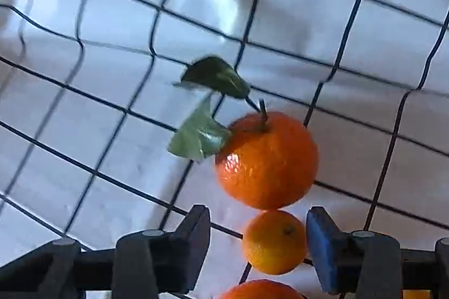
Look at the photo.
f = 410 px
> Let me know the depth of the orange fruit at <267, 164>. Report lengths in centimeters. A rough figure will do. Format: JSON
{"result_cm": 17}
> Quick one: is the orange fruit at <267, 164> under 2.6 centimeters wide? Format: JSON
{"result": false}
